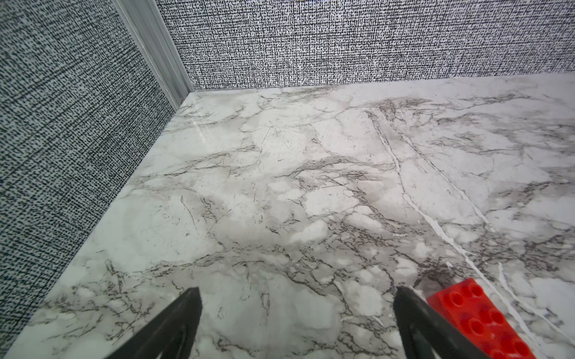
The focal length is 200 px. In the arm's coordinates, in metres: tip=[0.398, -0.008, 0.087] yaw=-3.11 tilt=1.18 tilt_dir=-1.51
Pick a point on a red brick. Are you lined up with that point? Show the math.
Red brick: pixel (479, 320)
Going straight down, the gripper lands at: (300, 323)
Gap right in the image ≈ 0.118 m
Gap up in the image ≈ -0.002 m
Image right, in the arm's axes = (cos(yaw), sin(yaw)) = (cos(-3.11), sin(-3.11)) = (-1.000, -0.032)
Image up, in the arm's axes = (-sin(yaw), cos(yaw)) = (0.032, -1.000)
Move = gap right * image right + gap up * image up = 0.118 * (-1.000, -0.032) + (-0.002) * (0.032, -1.000) = (-0.118, -0.002) m
Goal = tip + move = (0.398, -0.008) + (-0.118, -0.002) = (0.280, -0.010) m
Distance to move = sqrt((-0.118)^2 + (-0.002)^2) = 0.118 m
Lined up (within 0.02 m)? 0.118 >= 0.02, so no
